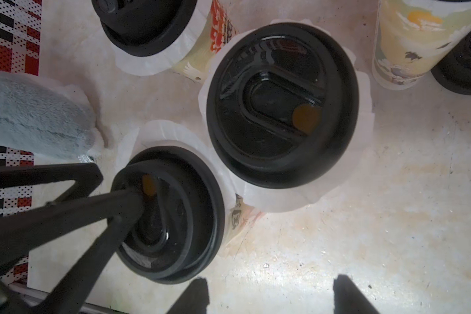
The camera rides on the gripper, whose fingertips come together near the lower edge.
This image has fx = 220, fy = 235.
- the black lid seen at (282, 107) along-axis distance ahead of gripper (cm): 5.8
